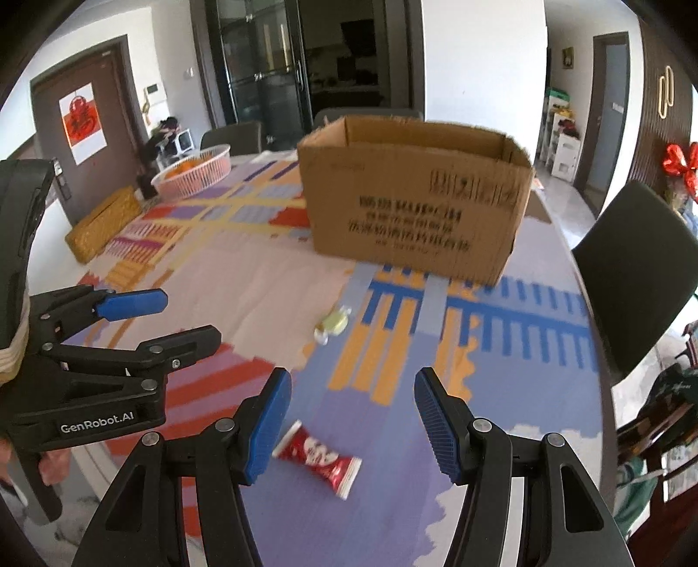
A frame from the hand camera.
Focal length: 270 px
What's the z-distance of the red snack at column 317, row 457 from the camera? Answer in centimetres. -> 16.8 centimetres
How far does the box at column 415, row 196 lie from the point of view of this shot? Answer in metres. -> 0.237 metres
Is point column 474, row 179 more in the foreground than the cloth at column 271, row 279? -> yep
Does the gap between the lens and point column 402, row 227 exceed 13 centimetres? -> yep
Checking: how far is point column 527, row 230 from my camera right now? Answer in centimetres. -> 36.7 centimetres
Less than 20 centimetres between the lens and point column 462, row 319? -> nope
